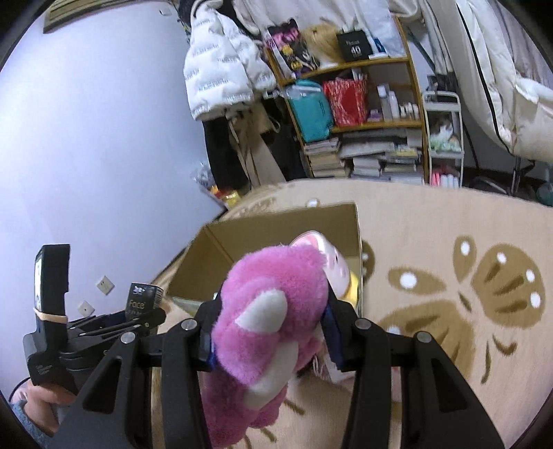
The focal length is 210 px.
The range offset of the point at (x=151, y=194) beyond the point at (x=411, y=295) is 85.5cm.
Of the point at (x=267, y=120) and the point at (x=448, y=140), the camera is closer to the point at (x=448, y=140).
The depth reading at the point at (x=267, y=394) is 7.5cm.
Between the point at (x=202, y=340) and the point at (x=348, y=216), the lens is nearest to the point at (x=202, y=340).
